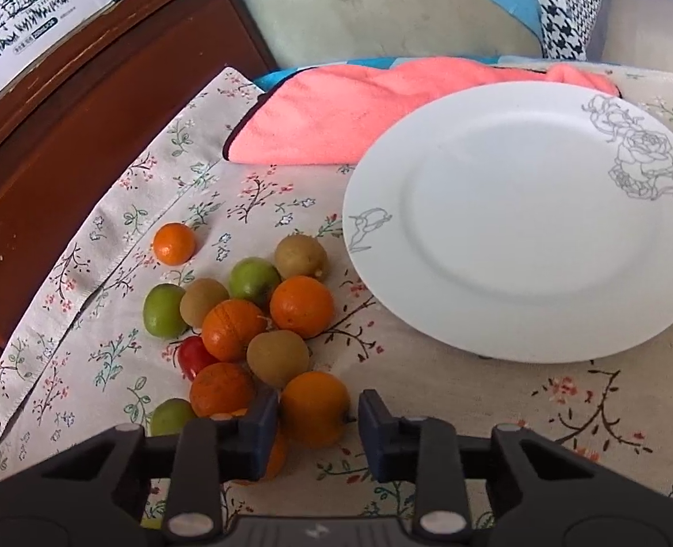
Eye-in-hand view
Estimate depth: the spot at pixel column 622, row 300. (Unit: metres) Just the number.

0.15

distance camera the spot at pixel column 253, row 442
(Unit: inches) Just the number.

4

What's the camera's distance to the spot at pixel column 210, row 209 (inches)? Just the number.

13

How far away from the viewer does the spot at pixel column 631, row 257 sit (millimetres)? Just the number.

165

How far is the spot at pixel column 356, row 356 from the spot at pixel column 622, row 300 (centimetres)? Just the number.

12

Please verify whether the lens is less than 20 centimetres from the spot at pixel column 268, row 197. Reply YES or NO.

NO

